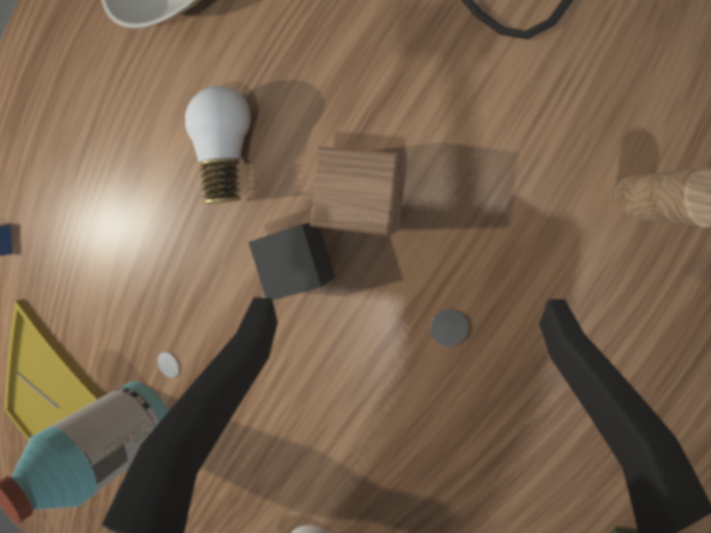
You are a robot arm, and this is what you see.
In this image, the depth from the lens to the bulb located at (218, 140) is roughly 9.0 in.
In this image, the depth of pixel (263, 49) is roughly 9.7 in.
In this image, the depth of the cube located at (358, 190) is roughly 8.1 in.
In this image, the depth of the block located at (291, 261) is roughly 9.2 in.
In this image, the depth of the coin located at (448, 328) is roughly 9.7 in.
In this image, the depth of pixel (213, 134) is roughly 8.9 in.
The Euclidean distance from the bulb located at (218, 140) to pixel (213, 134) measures 0.2 in.
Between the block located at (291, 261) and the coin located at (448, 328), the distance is 4.0 in.
